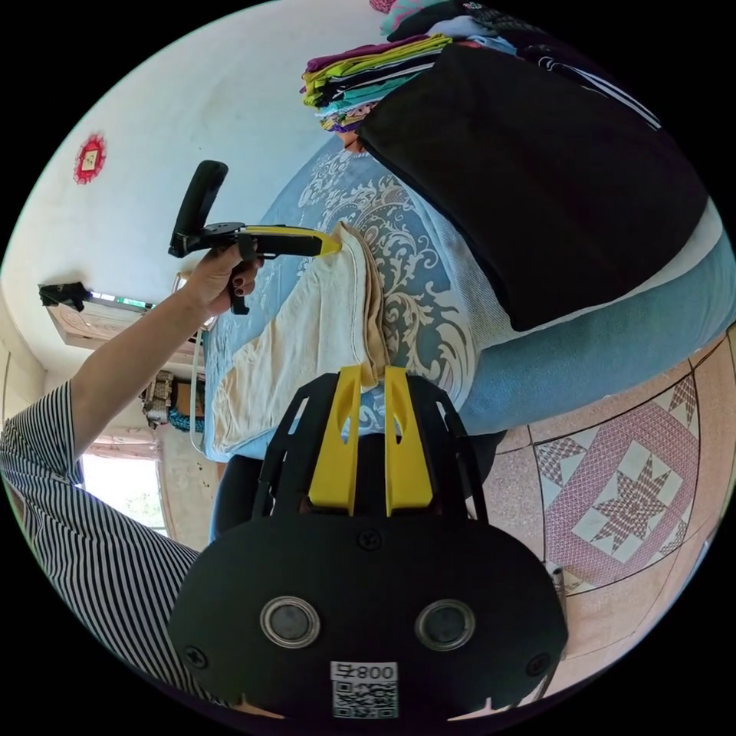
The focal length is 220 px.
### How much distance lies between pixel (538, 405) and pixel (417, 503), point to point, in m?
0.141 m or so.

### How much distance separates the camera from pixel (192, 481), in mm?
The depth is 2150 mm.

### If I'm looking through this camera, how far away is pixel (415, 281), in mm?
The depth is 203 mm.

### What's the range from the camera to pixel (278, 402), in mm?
Looks like 355 mm.

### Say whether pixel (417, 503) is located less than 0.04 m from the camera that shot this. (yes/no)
No.

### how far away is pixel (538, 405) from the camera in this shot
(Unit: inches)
Estimated at 5.4 in.

